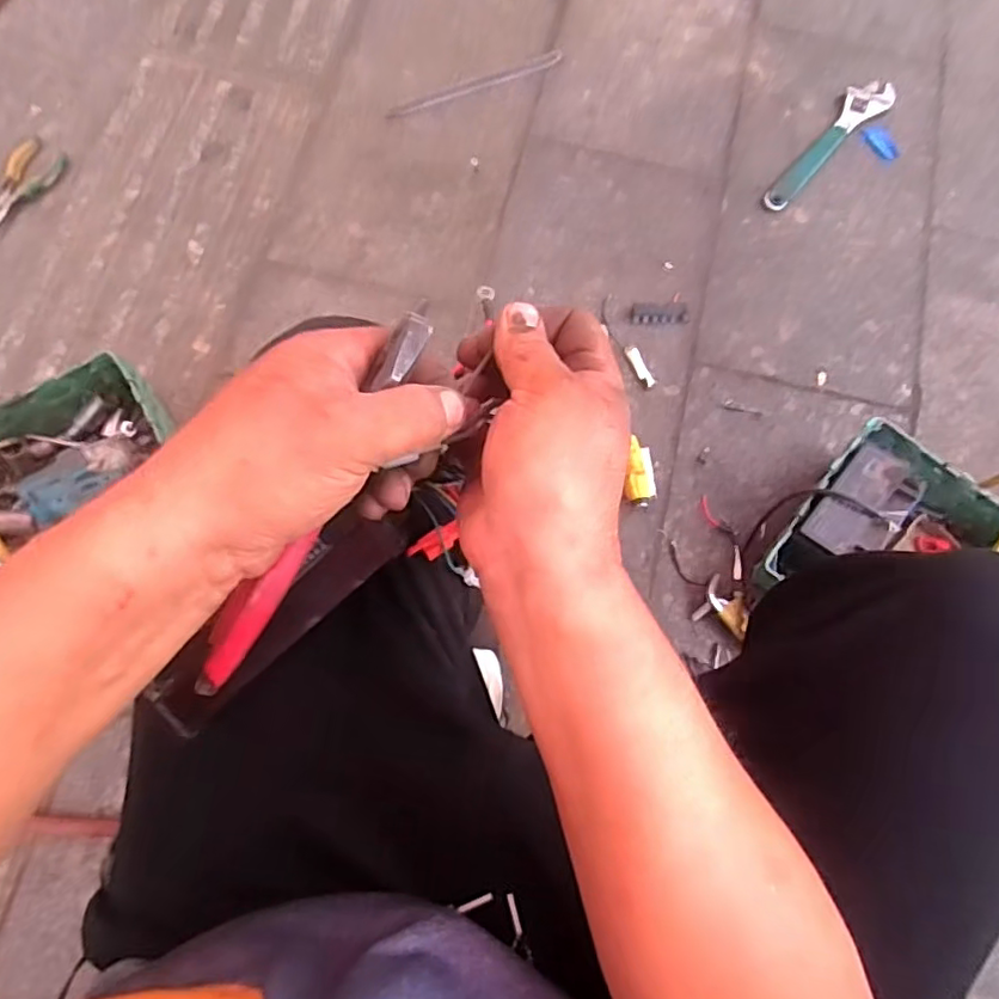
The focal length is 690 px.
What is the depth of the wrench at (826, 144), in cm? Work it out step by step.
Opposite edges: (881, 81), (778, 212)
Real size parallel to the image plane ≈ 24.9 cm
Size in pixels = √((881 - 778)² + (212 - 81)²) = 167 px
Distance from the camera = focal length × real size / size in pixels = 690 × 24.9 / 167 = 102.9 cm
